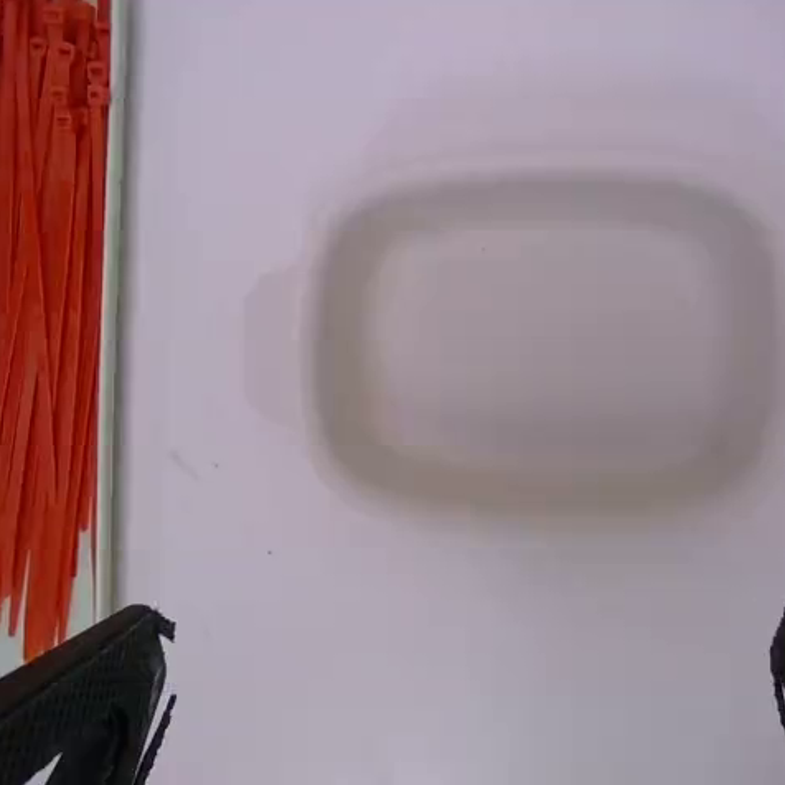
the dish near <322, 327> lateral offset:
Left by 6.2 cm.
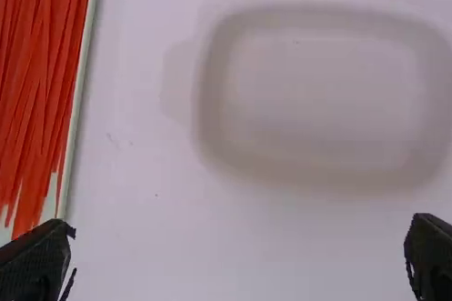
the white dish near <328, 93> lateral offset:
Right by 7.2 cm.
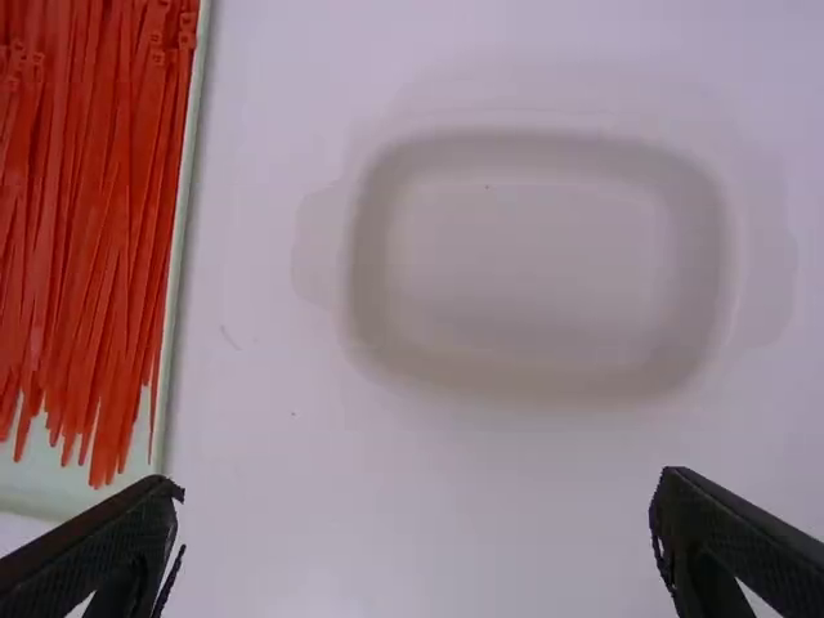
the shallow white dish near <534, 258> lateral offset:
Right by 6.6 cm.
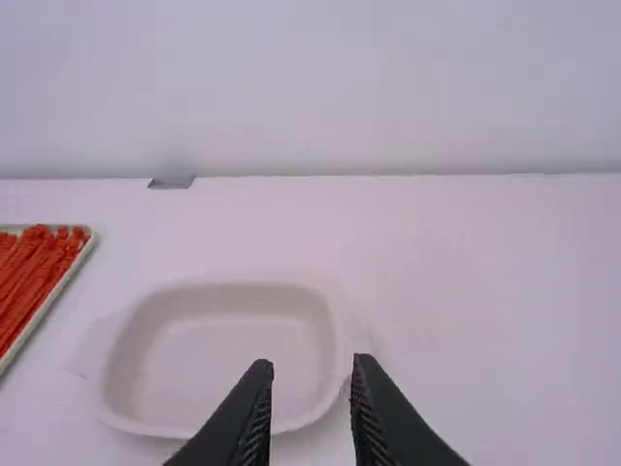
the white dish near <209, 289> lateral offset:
Left by 10.0 cm.
